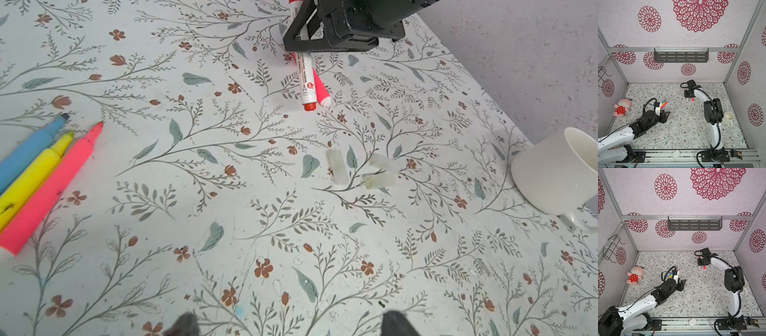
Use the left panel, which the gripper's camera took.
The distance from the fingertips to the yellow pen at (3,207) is 24.2 centimeters.
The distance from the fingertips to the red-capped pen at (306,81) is 29.8 centimeters.
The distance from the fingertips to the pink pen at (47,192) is 23.8 centimeters.
